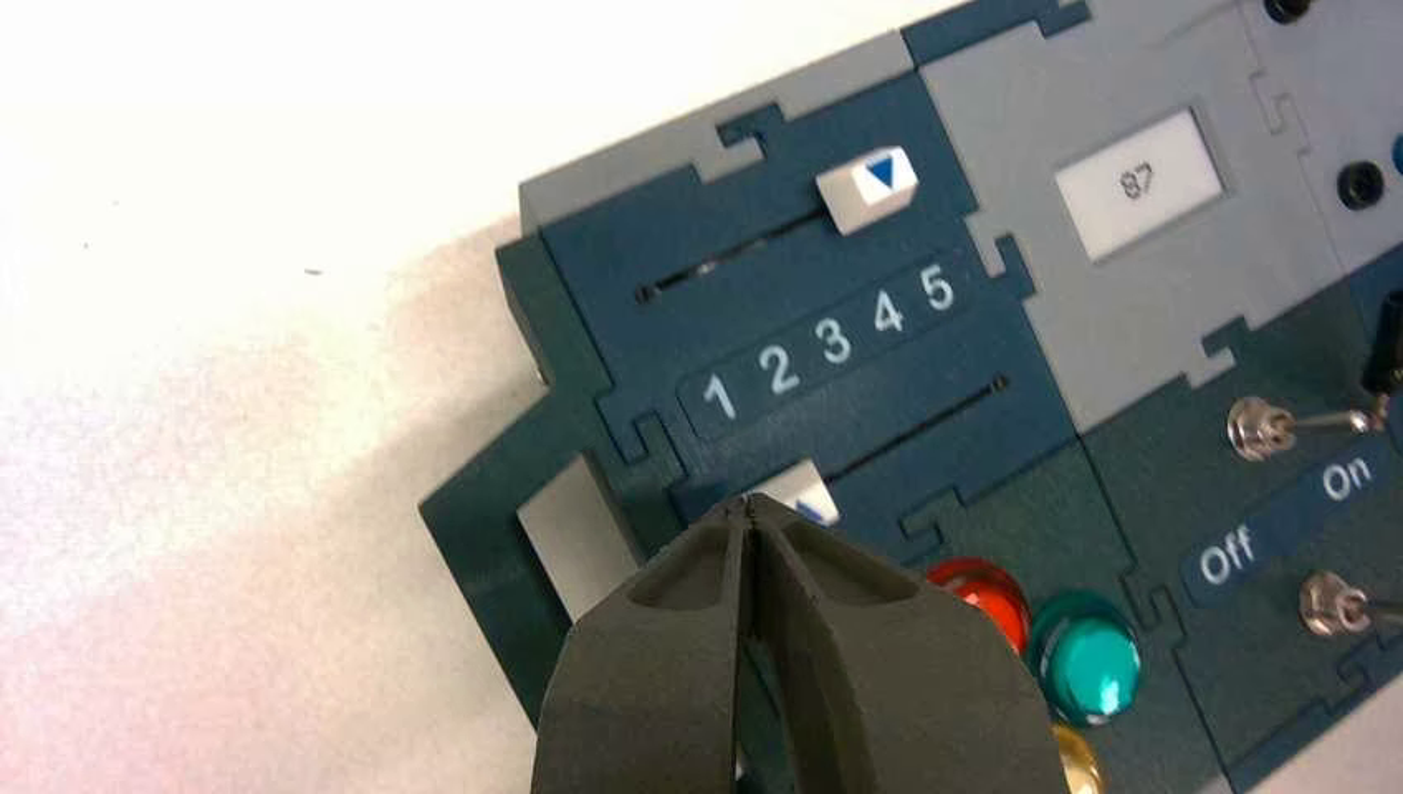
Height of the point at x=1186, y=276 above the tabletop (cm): 8.7
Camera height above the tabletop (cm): 24.2
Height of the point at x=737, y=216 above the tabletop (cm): 8.7
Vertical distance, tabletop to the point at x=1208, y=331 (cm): 8.7
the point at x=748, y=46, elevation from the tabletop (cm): 0.0
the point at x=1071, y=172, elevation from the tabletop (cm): 8.6
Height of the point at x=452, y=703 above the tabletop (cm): 0.0
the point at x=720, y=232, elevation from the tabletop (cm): 8.8
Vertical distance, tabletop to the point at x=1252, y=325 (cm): 8.7
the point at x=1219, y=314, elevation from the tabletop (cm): 8.7
